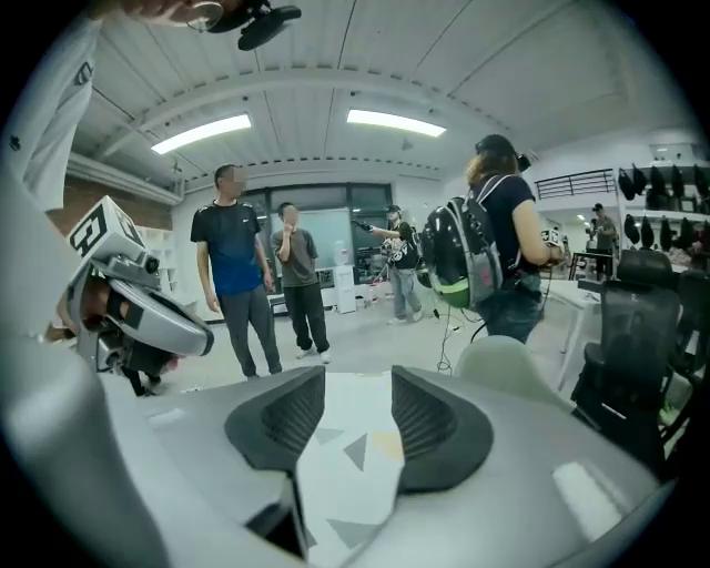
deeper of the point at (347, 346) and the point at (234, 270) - the point at (347, 346)
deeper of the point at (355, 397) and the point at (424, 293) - the point at (424, 293)
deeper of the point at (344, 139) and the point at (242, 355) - the point at (344, 139)
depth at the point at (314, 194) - 3.24 metres
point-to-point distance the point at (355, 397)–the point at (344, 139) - 3.12 metres
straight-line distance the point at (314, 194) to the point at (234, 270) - 2.84 metres
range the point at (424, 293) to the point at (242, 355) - 3.16 metres
